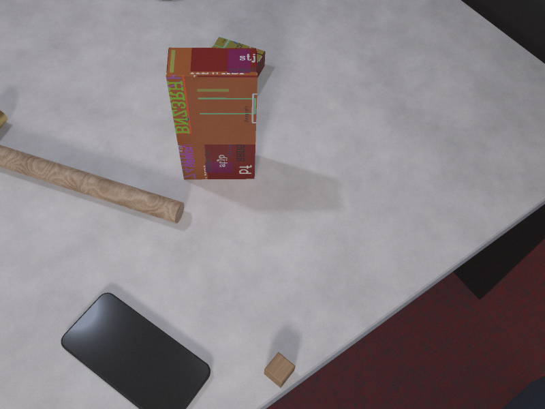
(1) Measure the straight-line distance from the block seen at (x=279, y=369) to the box seen at (x=214, y=110). I need it in mm. Format: JSON
Solution: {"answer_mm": 261}
(2) Tell me which of the block seen at (x=279, y=369) and the surface at (x=163, y=217) is more distant from the lens. Format: JSON
Solution: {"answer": "surface at (x=163, y=217)"}
(3) Compared to the phone seen at (x=135, y=356), how much farther from the lens is the surface at (x=154, y=224)? I need it in mm. Format: JSON
Solution: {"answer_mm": 87}
(4) Looking at this photo, what's the depth of the surface at (x=50, y=315)? I need it in mm. Format: JSON
Solution: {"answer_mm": 529}
